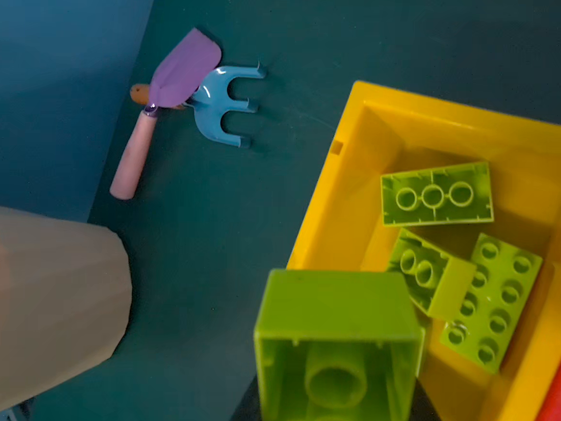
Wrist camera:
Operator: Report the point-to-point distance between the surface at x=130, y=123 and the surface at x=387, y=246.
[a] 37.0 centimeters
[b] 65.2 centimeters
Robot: a
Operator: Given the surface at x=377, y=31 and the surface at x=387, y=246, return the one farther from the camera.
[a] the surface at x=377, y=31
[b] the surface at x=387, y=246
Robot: a
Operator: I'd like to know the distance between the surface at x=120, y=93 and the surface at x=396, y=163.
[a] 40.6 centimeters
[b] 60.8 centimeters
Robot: a
